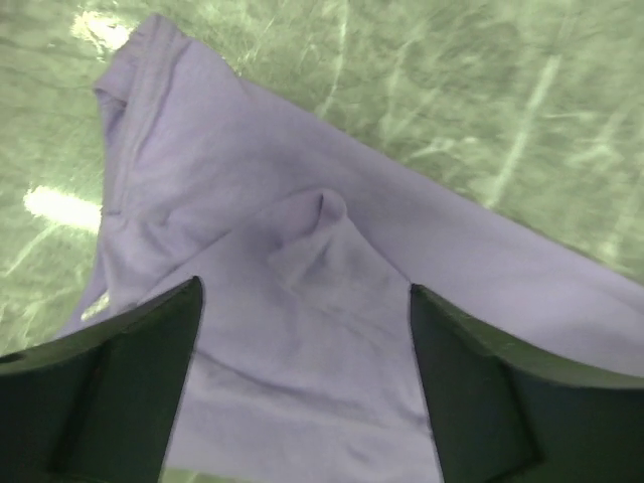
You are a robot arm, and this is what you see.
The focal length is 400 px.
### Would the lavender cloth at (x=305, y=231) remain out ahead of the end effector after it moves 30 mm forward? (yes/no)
Yes.

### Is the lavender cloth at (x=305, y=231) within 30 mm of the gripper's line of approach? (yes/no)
No.

